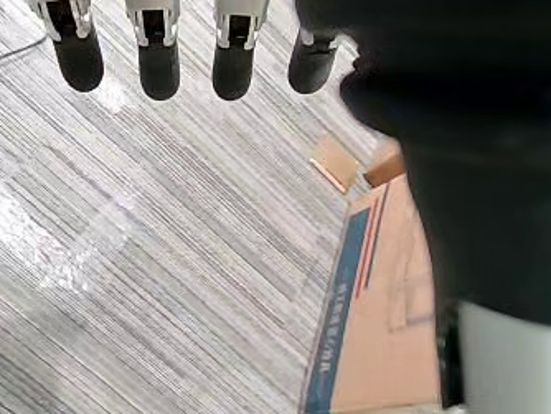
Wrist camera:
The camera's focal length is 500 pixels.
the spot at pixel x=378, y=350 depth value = 71.9 cm
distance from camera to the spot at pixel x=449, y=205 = 6.4 cm
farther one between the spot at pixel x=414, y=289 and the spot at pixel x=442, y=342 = The spot at pixel x=414, y=289
